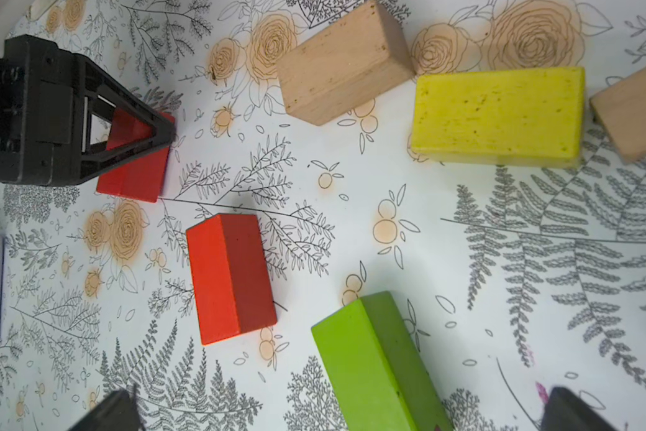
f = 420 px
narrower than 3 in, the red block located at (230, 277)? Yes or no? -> yes
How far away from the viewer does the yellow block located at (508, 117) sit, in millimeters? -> Close to 153 mm.
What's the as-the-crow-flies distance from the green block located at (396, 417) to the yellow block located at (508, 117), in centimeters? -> I'd say 11.4 cm.
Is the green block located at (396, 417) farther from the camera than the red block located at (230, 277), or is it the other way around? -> Looks like the red block.
